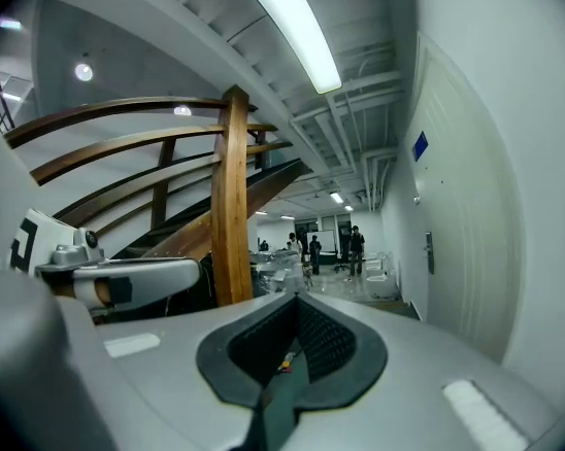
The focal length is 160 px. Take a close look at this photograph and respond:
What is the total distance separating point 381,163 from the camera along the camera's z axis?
204.8cm

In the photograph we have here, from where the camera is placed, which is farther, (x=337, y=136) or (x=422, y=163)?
(x=337, y=136)

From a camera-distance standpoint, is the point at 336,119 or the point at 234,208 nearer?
the point at 234,208

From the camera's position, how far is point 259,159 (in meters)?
3.24

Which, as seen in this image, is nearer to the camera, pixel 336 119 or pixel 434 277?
pixel 434 277

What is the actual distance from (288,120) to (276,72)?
1.521 ft

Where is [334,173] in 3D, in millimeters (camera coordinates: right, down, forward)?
(912, -920, 2557)

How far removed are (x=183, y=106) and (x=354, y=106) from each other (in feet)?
4.27

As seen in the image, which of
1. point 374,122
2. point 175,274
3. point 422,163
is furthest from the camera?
point 374,122

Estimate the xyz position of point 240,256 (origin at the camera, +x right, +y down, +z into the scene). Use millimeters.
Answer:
(-222, 167, 813)

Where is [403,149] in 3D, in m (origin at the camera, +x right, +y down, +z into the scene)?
(1.315, -0.825, 1.300)

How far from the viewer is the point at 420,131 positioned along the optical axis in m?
0.72

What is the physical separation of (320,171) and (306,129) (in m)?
0.89

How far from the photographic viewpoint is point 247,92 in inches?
37.21

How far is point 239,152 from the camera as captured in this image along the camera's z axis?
87.4 cm

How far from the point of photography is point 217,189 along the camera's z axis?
32.13 inches

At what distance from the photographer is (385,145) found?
1.60 meters

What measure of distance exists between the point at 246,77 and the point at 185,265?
1.31 metres

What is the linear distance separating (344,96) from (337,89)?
0.18m

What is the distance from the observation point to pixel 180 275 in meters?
0.11

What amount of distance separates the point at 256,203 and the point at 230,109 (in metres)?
0.68

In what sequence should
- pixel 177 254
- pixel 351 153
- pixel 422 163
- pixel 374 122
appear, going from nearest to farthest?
pixel 177 254, pixel 422 163, pixel 374 122, pixel 351 153

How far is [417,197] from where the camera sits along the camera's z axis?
1212mm
